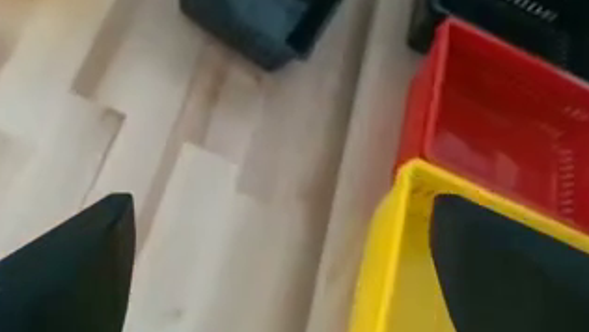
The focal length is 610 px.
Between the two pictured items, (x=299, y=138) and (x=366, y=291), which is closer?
(x=366, y=291)

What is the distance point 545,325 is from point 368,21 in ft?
1.534

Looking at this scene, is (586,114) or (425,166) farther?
(586,114)

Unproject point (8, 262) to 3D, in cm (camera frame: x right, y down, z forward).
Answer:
(-3.7, 1.2, 7.5)

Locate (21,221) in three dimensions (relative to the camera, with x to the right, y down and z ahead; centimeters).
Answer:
(-16.6, 3.4, 35.5)

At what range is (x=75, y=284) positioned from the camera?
75mm

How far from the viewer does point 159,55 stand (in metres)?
0.432

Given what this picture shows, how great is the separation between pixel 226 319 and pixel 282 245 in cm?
6.4

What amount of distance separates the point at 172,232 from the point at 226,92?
4.50 inches

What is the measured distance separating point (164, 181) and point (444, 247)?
0.315m

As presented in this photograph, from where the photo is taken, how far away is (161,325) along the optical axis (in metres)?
0.369

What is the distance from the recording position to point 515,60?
0.423 metres

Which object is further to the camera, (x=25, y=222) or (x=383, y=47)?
(x=383, y=47)

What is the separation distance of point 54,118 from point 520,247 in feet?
1.162

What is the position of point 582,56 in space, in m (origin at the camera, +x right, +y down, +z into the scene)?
(0.225, -0.087, 0.493)

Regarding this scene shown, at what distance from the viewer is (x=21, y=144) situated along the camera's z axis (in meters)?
0.369

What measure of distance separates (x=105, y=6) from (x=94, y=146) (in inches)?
4.42

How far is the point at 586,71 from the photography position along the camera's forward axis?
0.482 meters

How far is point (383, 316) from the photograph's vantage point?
0.312 metres

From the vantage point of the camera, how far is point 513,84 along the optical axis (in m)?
0.443

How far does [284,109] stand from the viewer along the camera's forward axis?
45.8 cm

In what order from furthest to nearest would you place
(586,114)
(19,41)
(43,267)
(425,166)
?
1. (586,114)
2. (19,41)
3. (425,166)
4. (43,267)

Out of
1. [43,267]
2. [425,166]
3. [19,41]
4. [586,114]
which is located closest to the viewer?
[43,267]
